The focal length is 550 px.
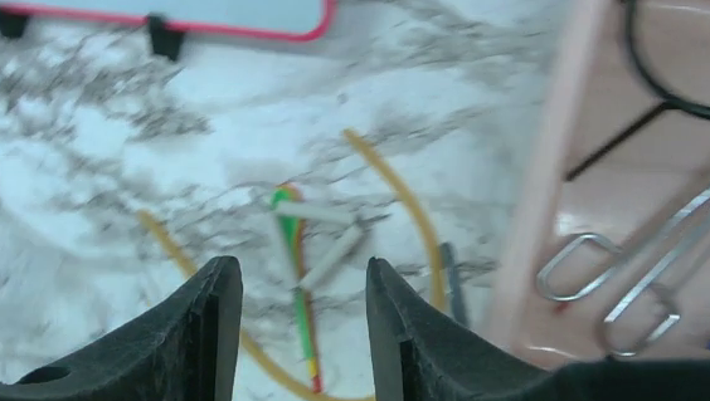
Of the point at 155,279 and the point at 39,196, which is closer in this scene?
the point at 155,279

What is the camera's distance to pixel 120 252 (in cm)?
41.5

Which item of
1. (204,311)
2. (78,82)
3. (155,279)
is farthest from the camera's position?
(78,82)

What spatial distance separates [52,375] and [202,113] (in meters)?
0.359

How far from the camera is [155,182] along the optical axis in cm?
41.3

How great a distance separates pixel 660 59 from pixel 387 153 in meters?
0.177

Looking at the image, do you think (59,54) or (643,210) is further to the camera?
(59,54)

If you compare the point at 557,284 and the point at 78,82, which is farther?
the point at 78,82

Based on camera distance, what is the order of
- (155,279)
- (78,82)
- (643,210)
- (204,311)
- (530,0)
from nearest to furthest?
(204,311) < (643,210) < (530,0) < (155,279) < (78,82)

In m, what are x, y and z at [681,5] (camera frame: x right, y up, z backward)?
(0.199, 0.120, -0.344)

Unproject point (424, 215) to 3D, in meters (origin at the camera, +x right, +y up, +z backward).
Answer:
(0.046, -0.010, -0.370)

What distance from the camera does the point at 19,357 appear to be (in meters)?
0.428

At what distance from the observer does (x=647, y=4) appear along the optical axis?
348mm

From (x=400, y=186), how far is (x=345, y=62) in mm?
98

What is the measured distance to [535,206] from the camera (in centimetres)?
21.7

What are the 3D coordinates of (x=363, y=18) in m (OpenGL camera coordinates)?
(0.005, 0.130, -0.389)

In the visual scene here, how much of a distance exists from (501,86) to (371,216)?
0.122 meters

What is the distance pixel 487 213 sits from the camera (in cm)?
36.2

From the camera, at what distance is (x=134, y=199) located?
1.365ft

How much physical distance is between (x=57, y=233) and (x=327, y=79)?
25.2 cm

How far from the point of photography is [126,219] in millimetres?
416

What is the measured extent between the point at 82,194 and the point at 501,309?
1.148 feet

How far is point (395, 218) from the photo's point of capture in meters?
0.374
